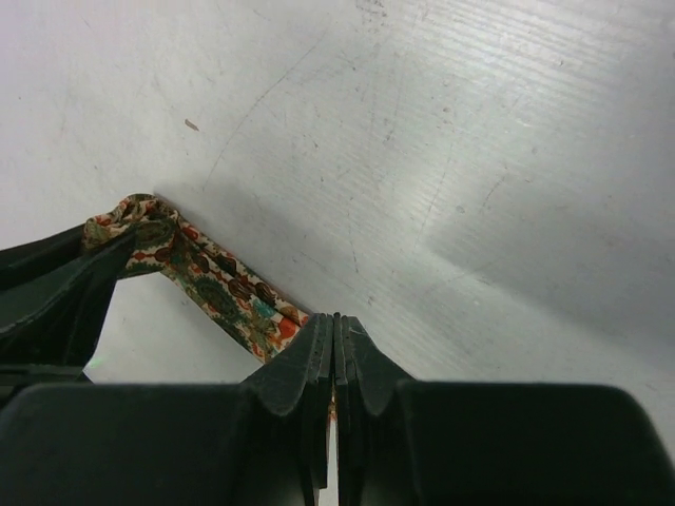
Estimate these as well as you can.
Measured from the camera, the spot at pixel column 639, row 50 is 125 millimetres away.
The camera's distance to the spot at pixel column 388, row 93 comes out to 172 millimetres.
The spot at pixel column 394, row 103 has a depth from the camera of 172 millimetres.
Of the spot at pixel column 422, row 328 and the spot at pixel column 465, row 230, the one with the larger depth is the spot at pixel column 422, row 328.
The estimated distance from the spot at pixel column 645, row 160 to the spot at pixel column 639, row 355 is 71 millimetres.
